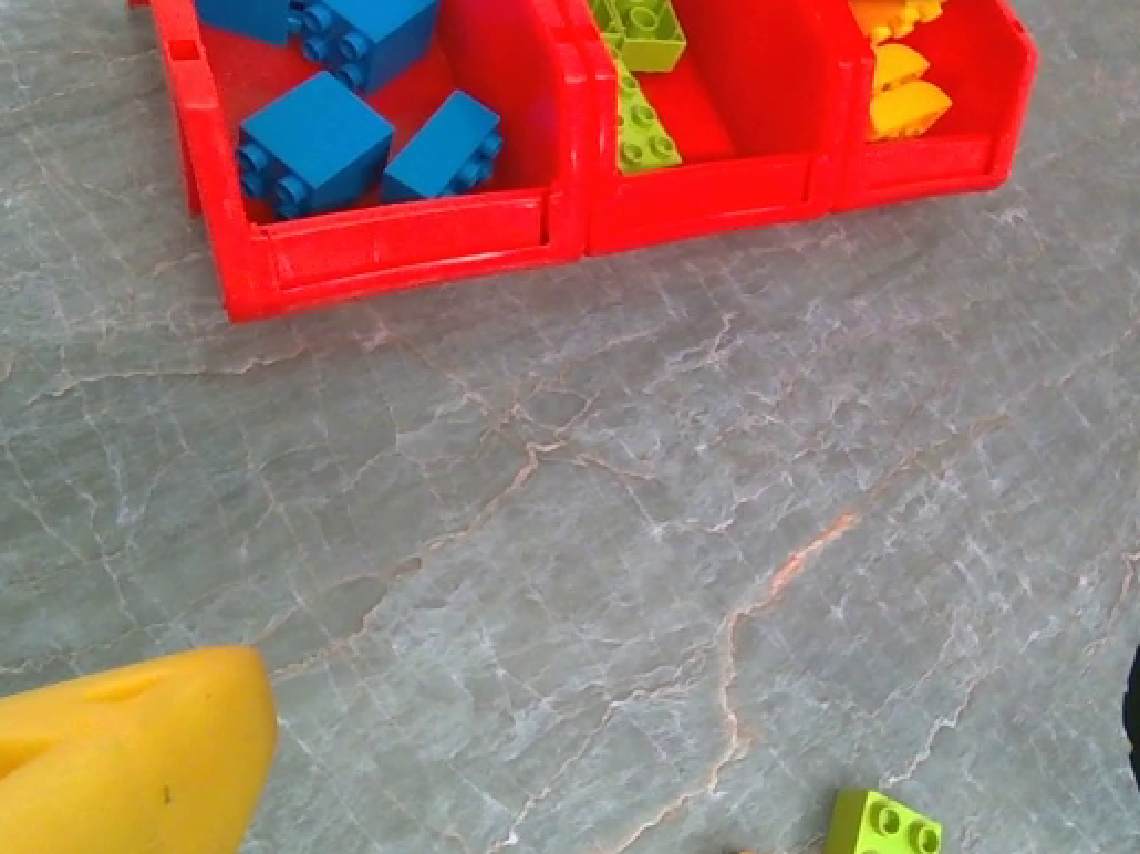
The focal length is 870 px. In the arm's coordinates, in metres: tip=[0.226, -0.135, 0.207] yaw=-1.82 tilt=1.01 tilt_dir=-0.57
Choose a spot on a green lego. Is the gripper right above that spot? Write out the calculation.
Green lego: pixel (882, 848)
Where the gripper would land: (396, 768)
Offset right in the picture ≈ 0.154 m
Offset up in the picture ≈ -0.022 m
Picture right, in the arm's axes = (cos(yaw), sin(yaw)) = (cos(-1.82), sin(-1.82)) = (-0.247, -0.969)
Picture up, in the arm's axes = (-sin(yaw), cos(yaw)) = (0.969, -0.247)
Move = offset right * picture right + offset up * picture up = 0.154 * (-0.247, -0.969) + (-0.022) * (0.969, -0.247) = (-0.059, -0.144) m
New position = tip + move = (0.226, -0.135) + (-0.059, -0.144) = (0.167, -0.279) m
Length of the move = sqrt((-0.059)^2 + (-0.144)^2) = 0.156 m
Lined up (within 0.02 m)? 0.156 >= 0.02, so no
